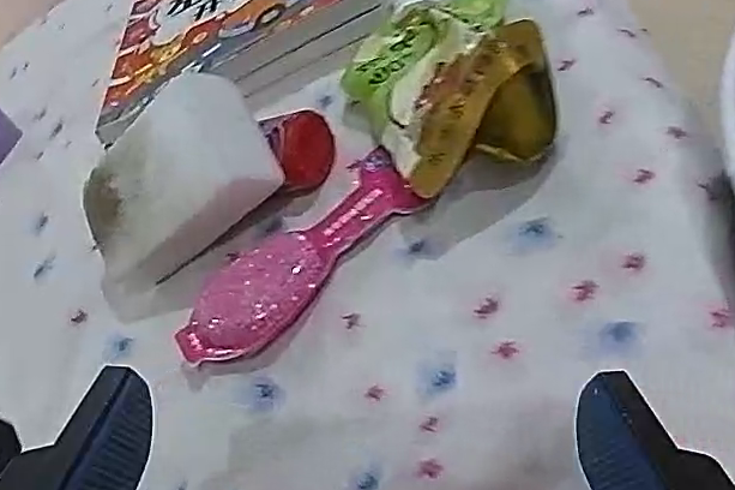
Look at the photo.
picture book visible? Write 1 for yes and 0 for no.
1

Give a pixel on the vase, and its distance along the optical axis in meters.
This photo doesn't show any vase.

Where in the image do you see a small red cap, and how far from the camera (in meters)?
301,147, 0.282 m

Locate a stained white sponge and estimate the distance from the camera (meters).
187,165, 0.260 m

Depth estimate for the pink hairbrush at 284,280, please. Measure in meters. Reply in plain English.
It's about 0.241 m away.

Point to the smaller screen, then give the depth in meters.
This photo doesn't show any smaller screen.

